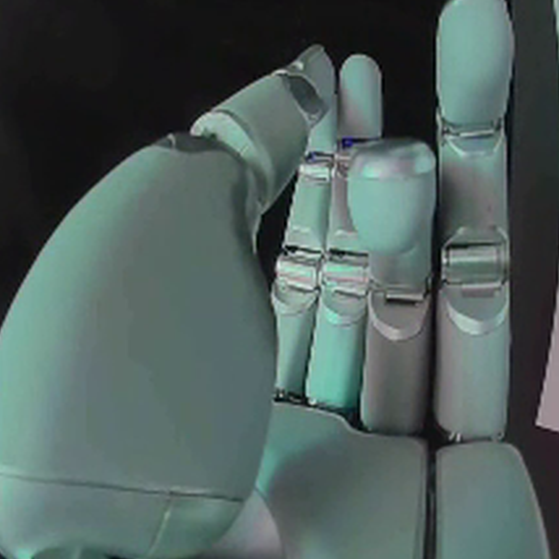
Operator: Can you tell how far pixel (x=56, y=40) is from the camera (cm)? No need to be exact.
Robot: It's about 68cm away.
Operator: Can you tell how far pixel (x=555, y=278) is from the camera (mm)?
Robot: I'd estimate 247mm.
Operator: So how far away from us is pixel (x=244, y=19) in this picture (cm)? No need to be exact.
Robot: It's 64cm away.
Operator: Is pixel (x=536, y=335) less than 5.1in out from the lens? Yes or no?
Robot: No.
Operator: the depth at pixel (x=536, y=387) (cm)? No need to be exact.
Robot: 25cm.
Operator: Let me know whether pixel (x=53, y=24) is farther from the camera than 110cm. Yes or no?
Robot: No.
